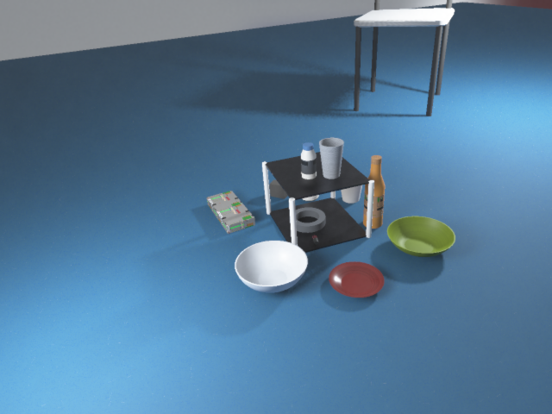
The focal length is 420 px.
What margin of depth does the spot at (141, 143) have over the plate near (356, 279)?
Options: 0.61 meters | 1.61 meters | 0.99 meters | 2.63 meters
0.99 meters
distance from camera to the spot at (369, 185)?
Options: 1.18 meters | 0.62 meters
1.18 meters
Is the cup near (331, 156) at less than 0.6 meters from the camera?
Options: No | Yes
No
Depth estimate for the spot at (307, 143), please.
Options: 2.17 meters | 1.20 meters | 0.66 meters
1.20 meters
